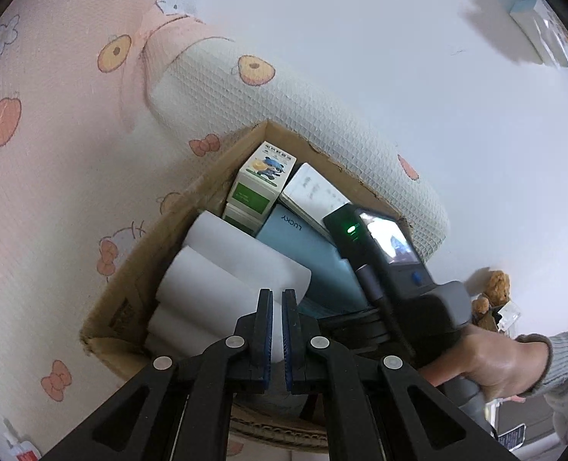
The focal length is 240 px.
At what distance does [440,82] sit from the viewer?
25.3 cm

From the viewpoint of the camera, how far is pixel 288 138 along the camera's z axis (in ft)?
0.893

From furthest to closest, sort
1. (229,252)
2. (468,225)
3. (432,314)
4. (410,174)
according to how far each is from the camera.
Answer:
(468,225)
(410,174)
(229,252)
(432,314)

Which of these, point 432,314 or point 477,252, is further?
point 477,252

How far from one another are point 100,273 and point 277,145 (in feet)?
0.948

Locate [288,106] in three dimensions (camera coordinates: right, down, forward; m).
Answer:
(0.007, -0.156, 0.267)

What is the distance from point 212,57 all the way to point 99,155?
252 millimetres

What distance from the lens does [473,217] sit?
39.8 cm

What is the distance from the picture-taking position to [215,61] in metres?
0.247

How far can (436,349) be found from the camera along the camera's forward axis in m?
0.113

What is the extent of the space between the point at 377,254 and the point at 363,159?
184mm

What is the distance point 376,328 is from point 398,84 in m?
0.345

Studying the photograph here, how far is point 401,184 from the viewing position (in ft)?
0.999

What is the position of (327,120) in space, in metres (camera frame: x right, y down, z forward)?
(0.056, -0.142, 0.275)

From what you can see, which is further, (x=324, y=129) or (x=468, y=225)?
(x=468, y=225)

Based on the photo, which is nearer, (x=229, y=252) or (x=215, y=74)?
(x=229, y=252)

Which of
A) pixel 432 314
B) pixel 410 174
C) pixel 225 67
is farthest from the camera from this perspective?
pixel 410 174

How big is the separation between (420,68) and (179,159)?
0.424 m

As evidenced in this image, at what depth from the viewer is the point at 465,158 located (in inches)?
12.37

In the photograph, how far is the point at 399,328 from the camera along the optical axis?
0.124 m

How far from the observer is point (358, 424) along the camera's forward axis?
4.0 cm

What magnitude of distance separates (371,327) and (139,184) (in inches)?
15.20

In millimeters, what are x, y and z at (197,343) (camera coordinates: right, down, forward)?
(-63, 81, 147)
